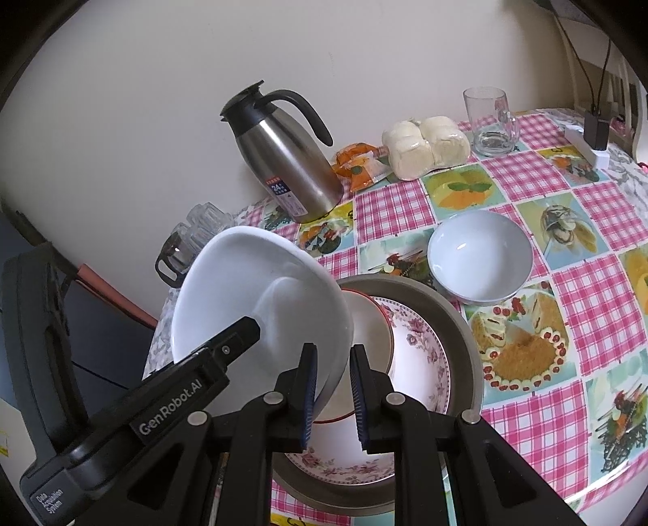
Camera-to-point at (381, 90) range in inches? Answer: About 16.0 inches
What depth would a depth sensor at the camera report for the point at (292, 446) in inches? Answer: About 2.6 inches
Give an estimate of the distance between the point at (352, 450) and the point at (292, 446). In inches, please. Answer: About 6.4 inches
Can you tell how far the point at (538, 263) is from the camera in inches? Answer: About 8.5 inches
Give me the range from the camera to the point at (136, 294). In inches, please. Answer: About 45.2 inches
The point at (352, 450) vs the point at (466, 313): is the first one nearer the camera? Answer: Yep
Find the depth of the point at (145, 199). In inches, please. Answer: About 25.5 inches
